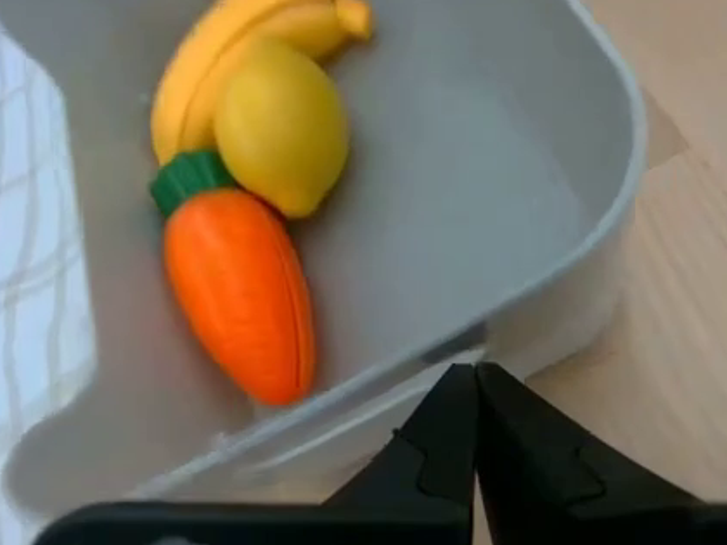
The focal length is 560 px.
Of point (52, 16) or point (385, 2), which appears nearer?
point (52, 16)

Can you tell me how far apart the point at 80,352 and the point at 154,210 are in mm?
51

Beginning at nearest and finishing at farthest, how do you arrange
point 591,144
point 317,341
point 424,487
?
point 424,487 < point 591,144 < point 317,341

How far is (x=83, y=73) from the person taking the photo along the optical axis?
206mm

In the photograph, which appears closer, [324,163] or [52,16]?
[324,163]

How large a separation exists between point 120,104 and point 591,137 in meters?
0.163

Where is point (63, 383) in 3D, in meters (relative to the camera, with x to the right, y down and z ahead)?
(-0.095, 0.035, 0.185)

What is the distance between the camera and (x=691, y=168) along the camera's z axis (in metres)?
0.155

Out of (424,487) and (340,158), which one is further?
(340,158)

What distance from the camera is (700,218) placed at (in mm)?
149

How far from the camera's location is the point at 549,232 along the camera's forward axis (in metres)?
0.160

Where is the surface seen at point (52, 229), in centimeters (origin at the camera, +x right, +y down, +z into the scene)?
(-12.0, -1.7, 22.9)

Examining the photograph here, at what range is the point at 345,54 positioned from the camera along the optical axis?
22.3cm

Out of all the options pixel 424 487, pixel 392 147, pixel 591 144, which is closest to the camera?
pixel 424 487

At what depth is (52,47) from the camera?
20.1cm

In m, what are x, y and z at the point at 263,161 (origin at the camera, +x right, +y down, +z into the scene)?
(-0.030, -0.034, 0.175)

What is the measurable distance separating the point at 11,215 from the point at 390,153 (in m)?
0.173

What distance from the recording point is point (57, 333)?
0.198 meters

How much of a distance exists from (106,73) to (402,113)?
108 mm

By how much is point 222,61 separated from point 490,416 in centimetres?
16.1

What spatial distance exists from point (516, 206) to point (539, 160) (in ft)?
0.055

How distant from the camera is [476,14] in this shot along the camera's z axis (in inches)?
7.72

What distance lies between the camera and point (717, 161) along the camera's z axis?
15.2 cm
